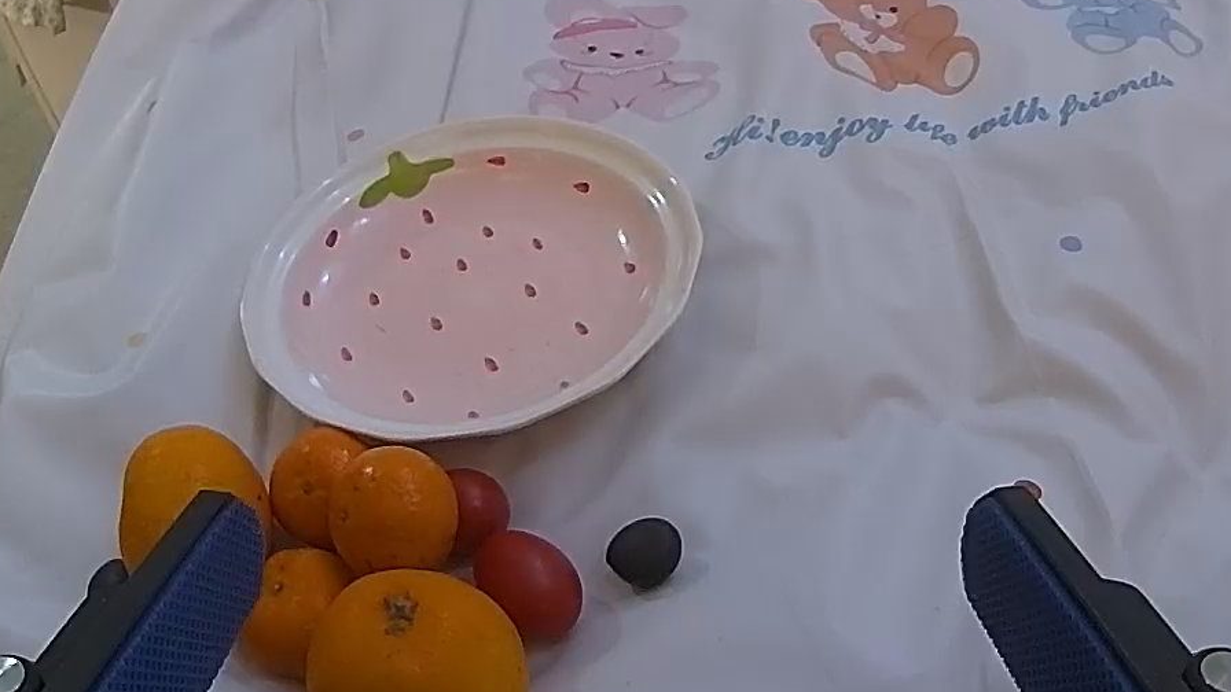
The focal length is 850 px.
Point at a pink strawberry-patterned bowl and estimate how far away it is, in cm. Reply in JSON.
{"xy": [484, 275], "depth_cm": 37.8}
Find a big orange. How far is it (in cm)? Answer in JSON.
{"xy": [415, 665], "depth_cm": 19.7}
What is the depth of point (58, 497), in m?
0.28
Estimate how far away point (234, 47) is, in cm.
51.2
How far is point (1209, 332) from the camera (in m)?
0.28
